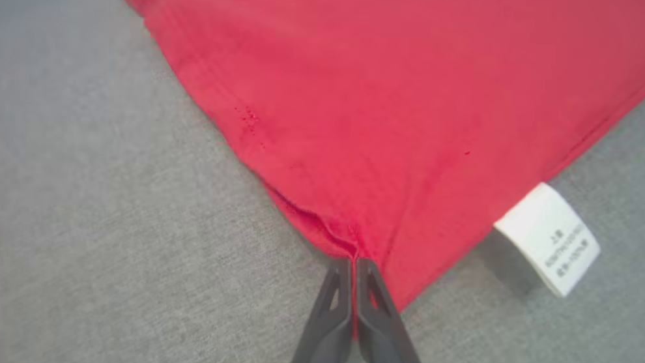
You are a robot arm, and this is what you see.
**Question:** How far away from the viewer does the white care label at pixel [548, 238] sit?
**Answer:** Roughly 10.0 centimetres.

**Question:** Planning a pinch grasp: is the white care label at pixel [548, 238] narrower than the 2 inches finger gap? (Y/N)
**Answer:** Y.

